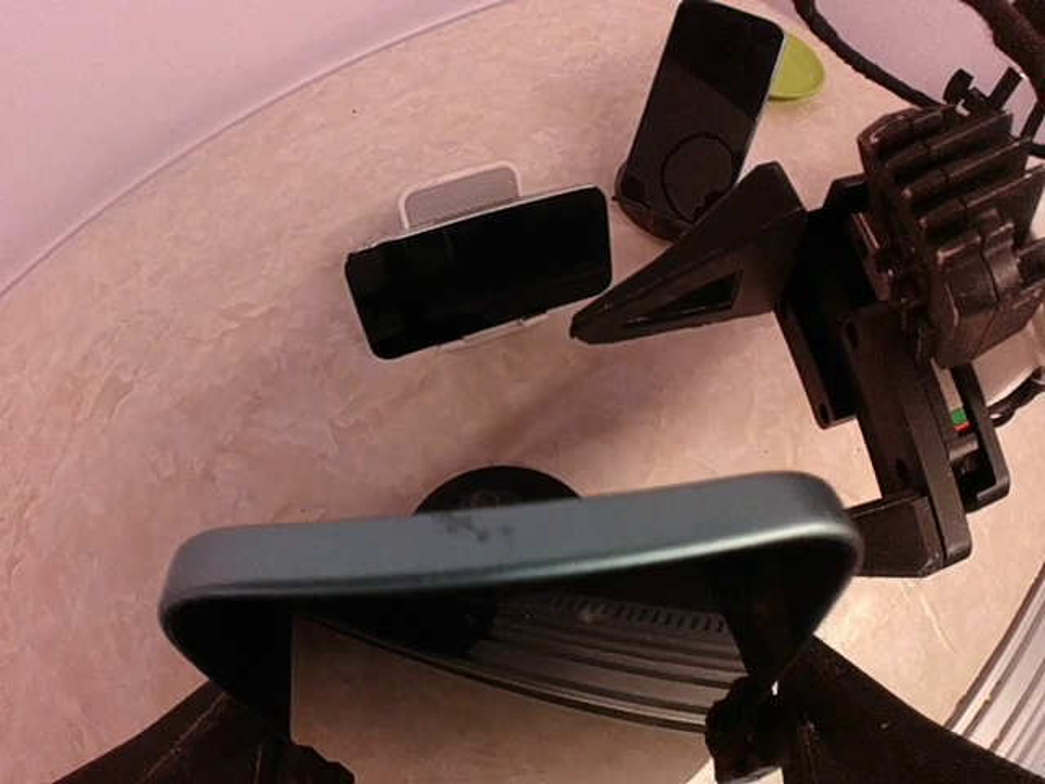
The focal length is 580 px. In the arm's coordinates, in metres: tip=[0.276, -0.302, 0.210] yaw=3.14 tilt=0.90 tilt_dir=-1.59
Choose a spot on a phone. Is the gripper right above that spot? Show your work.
Phone: at (459, 278)
Going straight down, the gripper lands at: (531, 678)
Error right in the picture ≈ -0.030 m
Error up in the picture ≈ 0.190 m
Picture right, in the arm's axes = (cos(yaw), sin(yaw)) = (cos(3.14), sin(3.14)) = (-1.000, 0.002)
Picture up, in the arm's axes = (-sin(yaw), cos(yaw)) = (-0.002, -1.000)
Move = error right × picture right + error up × picture up = -0.030 × (-1.000, 0.002) + 0.190 × (-0.002, -1.000) = (0.030, -0.190) m
New position = tip + move = (0.276, -0.302) + (0.030, -0.190) = (0.306, -0.492) m
Length of the move = √(0.030² + (-0.190)²) = 0.192 m
Lined up (within 0.02 m)? 0.192 ≥ 0.02, so no
